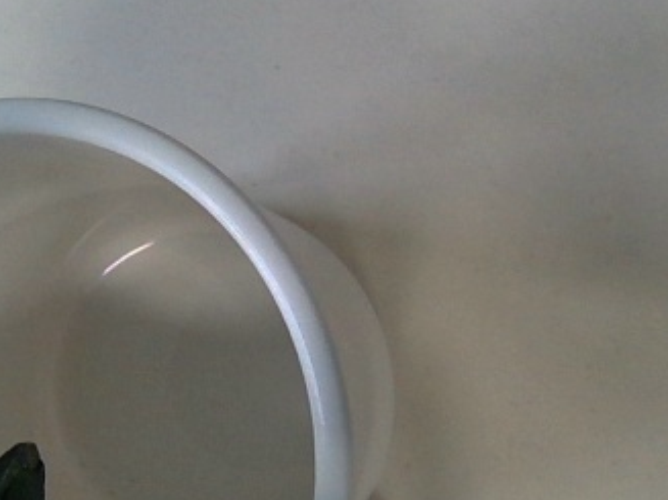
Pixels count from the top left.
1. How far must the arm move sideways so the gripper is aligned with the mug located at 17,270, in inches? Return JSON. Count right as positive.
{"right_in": -2.7}
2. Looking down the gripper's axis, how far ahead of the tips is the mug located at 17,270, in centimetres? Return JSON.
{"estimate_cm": 7.1}
